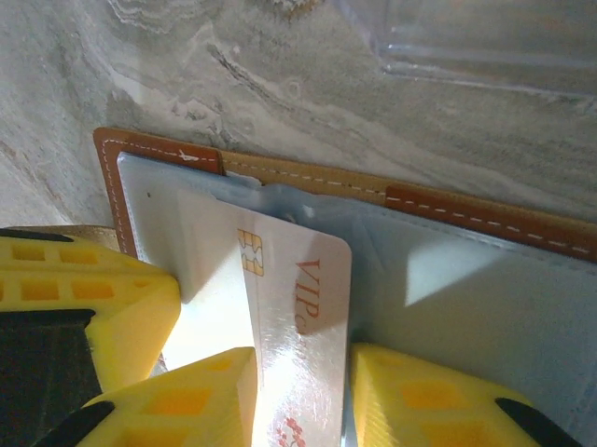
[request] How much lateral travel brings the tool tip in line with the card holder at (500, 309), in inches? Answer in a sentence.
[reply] The lateral move that lines the hand up with the card holder at (500, 309) is 1.4 inches right.
